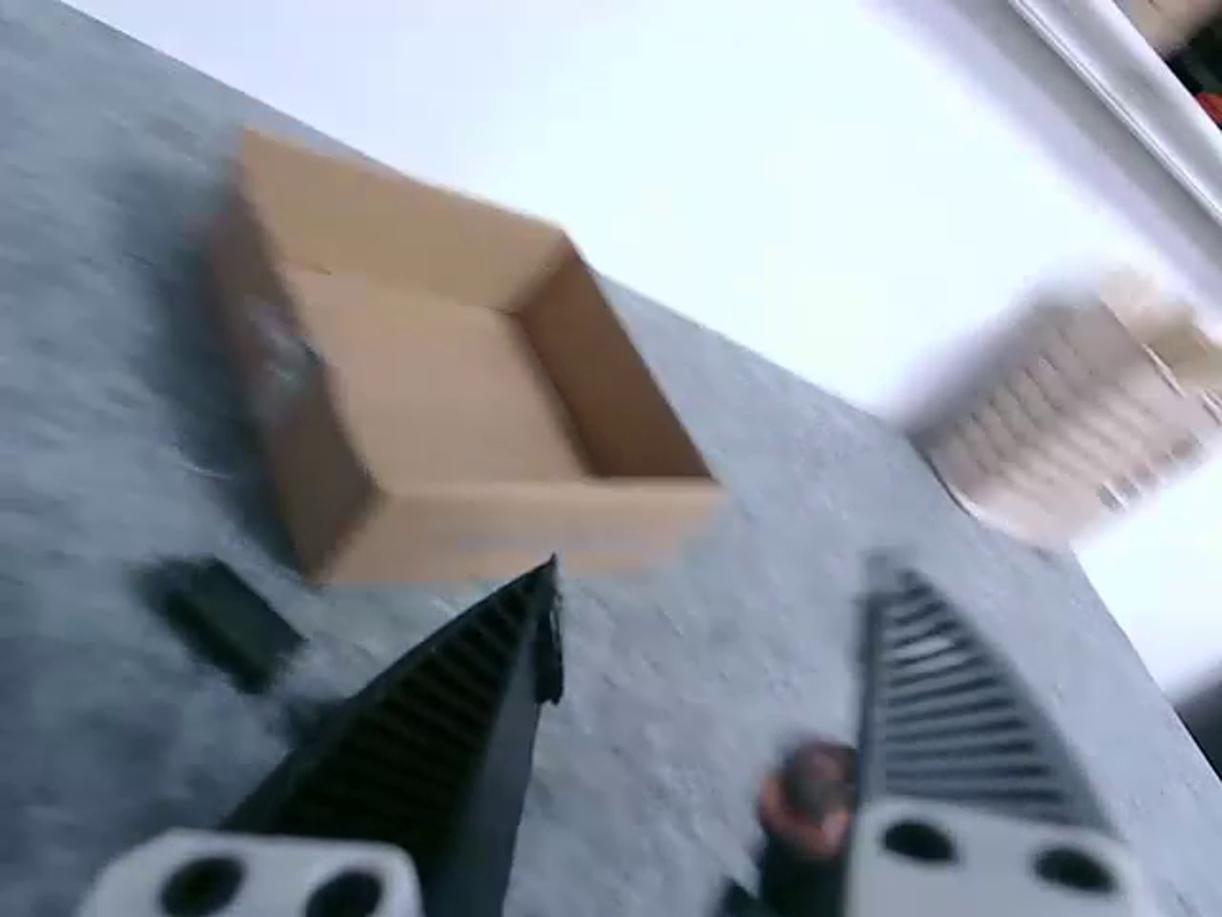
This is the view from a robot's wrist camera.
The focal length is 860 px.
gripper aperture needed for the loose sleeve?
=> 1.9cm
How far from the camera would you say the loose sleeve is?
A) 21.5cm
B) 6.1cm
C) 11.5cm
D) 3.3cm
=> A
